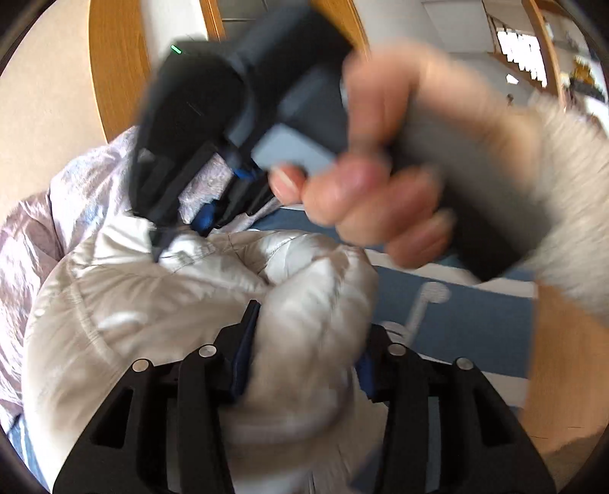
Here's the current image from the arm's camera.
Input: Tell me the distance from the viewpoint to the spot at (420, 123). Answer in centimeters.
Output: The depth is 6.1 centimeters.
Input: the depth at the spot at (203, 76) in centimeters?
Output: 6.4 centimeters, roughly.
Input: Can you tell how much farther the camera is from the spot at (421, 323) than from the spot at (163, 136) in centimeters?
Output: My estimate is 13.4 centimeters.
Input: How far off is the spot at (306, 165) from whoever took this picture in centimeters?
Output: Around 8.9 centimeters.
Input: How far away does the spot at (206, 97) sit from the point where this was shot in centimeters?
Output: I'd estimate 7.2 centimeters.
